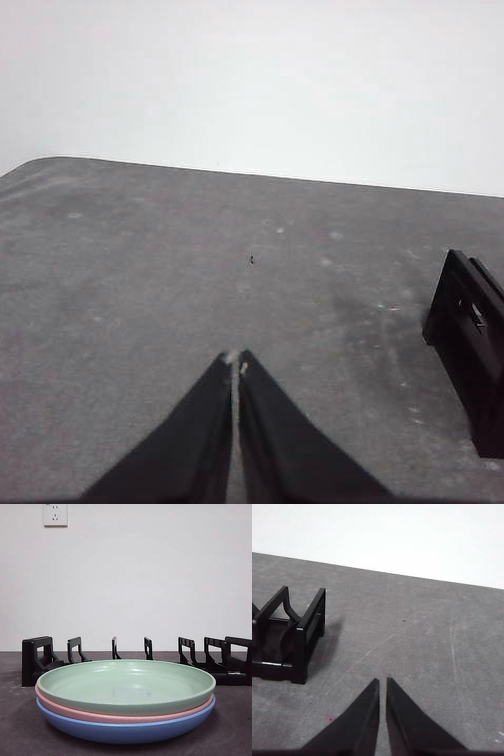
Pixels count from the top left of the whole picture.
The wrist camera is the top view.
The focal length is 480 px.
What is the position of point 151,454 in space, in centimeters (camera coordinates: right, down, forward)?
(-1.6, 3.3, 7.6)

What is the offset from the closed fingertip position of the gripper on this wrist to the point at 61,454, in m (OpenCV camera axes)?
(-0.103, 0.083, 0.140)

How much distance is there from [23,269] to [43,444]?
0.705 ft

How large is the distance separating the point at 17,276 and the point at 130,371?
0.172m

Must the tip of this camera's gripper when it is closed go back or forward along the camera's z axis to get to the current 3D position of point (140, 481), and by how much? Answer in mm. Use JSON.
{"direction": "back", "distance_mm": 53}

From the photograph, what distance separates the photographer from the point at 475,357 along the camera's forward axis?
0.319m

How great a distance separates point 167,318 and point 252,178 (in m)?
0.398

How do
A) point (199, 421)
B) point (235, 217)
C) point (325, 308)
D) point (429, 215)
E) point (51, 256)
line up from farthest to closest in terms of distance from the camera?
point (429, 215)
point (235, 217)
point (51, 256)
point (325, 308)
point (199, 421)

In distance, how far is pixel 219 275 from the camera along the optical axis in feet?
1.491

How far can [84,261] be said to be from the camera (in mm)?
461

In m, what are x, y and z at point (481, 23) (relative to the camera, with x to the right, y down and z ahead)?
(0.300, -0.300, 0.638)

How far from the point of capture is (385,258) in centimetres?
51.6

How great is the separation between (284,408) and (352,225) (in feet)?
1.710

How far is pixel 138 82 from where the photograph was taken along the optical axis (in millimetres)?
692

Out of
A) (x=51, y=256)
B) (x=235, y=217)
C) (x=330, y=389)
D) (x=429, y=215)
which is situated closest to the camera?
(x=330, y=389)

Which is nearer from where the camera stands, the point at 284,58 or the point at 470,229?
the point at 470,229

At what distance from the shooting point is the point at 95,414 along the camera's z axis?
29.2 cm

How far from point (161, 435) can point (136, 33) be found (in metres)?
0.686

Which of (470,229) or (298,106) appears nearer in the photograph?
(470,229)

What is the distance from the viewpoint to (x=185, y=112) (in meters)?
0.710

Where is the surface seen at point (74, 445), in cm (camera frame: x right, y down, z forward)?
(-10.1, 11.1, 27.0)

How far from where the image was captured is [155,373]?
32.8 centimetres

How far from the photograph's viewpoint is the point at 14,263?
44.6 cm

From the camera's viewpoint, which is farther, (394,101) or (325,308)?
(394,101)

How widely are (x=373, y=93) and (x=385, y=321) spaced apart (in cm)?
40.0

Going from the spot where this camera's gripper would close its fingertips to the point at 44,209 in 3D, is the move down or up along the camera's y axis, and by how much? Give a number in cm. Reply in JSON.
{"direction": "up", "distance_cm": 8.1}

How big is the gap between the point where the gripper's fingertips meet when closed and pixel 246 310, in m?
0.284
